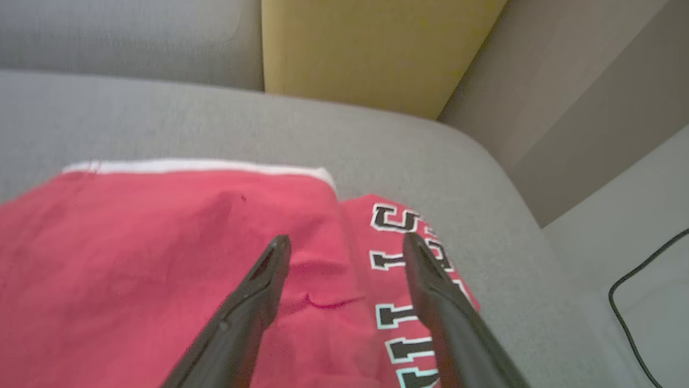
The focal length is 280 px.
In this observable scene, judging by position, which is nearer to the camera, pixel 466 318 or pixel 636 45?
pixel 466 318

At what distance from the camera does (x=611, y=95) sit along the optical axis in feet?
1.042

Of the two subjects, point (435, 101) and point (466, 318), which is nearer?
point (466, 318)

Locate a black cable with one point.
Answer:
(621,320)

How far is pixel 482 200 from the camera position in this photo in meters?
0.268

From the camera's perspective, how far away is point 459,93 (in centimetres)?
48.3

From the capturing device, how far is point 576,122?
349 millimetres

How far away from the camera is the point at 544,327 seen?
0.612ft

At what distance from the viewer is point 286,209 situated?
122mm

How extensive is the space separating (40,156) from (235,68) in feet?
1.030

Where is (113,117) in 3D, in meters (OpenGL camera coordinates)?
(-0.178, 0.059, -0.216)

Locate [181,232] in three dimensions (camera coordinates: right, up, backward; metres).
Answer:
(-0.066, -0.016, -0.111)

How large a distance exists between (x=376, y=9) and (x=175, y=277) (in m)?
0.359

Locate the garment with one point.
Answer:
[147, 266]

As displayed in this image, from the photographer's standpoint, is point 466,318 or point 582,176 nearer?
point 466,318

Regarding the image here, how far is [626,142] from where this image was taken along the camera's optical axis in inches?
15.15

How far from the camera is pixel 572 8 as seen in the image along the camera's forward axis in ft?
1.041

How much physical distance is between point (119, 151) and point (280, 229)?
0.515 ft

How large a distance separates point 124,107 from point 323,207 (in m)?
0.208
